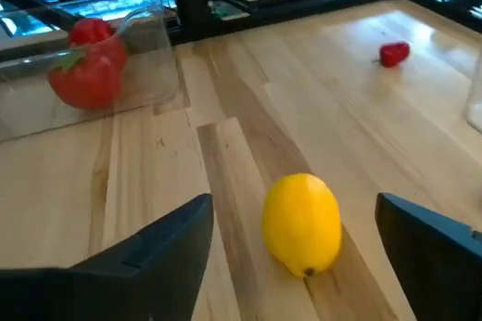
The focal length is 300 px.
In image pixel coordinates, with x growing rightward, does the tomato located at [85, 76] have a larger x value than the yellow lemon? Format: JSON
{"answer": "no"}
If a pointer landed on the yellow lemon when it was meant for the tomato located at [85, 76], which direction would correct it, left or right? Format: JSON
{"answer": "left"}
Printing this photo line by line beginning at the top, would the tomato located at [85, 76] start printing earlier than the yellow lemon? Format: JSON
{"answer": "yes"}
